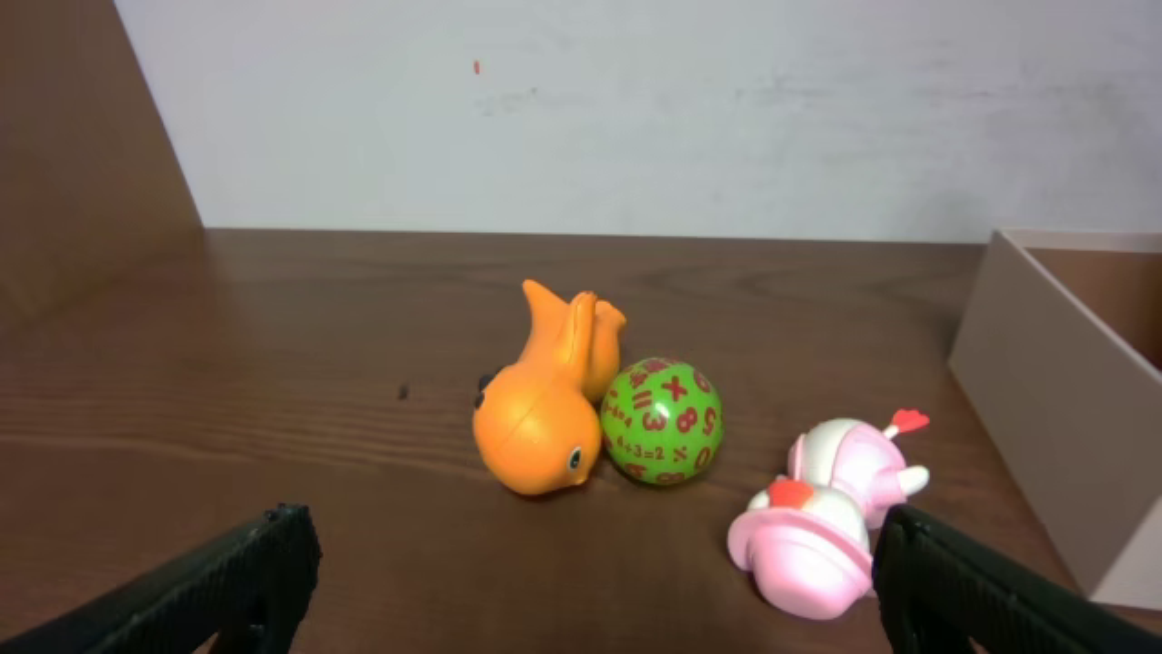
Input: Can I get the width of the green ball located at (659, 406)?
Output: Roughly 0.062 metres
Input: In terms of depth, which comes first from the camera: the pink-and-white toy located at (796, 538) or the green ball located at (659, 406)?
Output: The pink-and-white toy
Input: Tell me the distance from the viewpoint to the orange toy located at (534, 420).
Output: Roughly 0.295 metres
